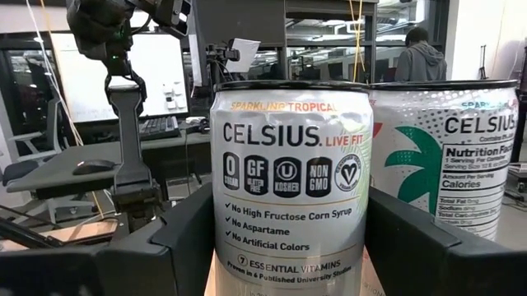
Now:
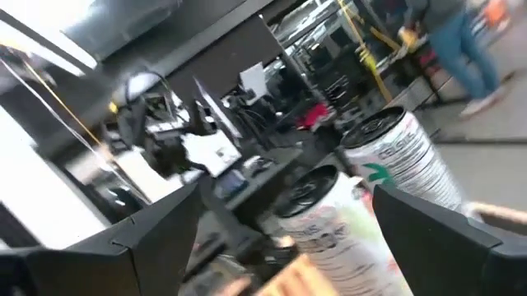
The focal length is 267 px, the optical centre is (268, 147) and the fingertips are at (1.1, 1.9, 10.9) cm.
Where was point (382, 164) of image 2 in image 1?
[437, 140]
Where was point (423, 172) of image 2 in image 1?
[488, 192]
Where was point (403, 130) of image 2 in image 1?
[508, 103]
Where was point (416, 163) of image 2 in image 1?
[489, 171]
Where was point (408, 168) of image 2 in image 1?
[472, 173]
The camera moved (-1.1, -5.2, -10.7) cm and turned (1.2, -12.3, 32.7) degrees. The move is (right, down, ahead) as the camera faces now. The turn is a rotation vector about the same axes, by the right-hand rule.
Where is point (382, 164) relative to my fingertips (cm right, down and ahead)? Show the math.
In image 1: (437, 140)
Lens distortion: small
Without the rotation = (437, 140) rotated by (-1.2, 12.3, -32.7) degrees = (490, 21)
Disparity in y = 21 − 164 = -143 px
Pixels from centre = 21 − 147 = -126 px
Depth = (focal length × move down − pixels from centre × move ahead) ÷ disparity = (267 × (-5.2) − (-126) × (-10.7)) ÷ (-143) = (-1388.4 − 1348.2) ÷ (-143) = -2736.6 ÷ (-143) = 19.1 cm
Right of the camera = (x − centre x) × depth ÷ focal length = (382 − 268) × 19.1 ÷ 267 = 8.2 cm
Down from the camera = (y − centre y) × depth ÷ focal length = (164 − 147) × 19.1 ÷ 267 = 1.2 cm
From the fingertips = (right, down, depth) − fingertips = (8.2, 1.2, 19.1) − (1.1, 1.9, 10.9) = (7.1, -0.7, 8.2) cm
Would closing now pinch that exact spot? no
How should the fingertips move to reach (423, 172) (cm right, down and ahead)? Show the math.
In image 1: (488, 192)
Lens distortion: small
Without the rotation = (488, 192) rotated by (-1.2, 12.3, -32.7) degrees = (592, 34)
Disparity in x = 592 − 423 = 169 px
Pixels from centre = 592 − 268 = 324 px
Depth = (focal length × move right − pixels from centre × move ahead) ÷ disparity = (267 × (-1.1) − 324 × (-10.7)) ÷ 169 = (-293.7 − (-3466.8)) ÷ 169 = 3173.1 ÷ 169 = 18.8 cm
Right of the camera = (x − centre x) × depth ÷ focal length = (423 − 268) × 18.8 ÷ 267 = 10.9 cm
Down from the camera = (y − centre y) × depth ÷ focal length = (172 − 147) × 18.8 ÷ 267 = 1.8 cm
From the fingertips = (right, down, depth) − fingertips = (10.9, 1.8, 18.8) − (1.1, 1.9, 10.9) = (9.8, -0.1, 7.9) cm
Would closing now pinch that exact spot? no
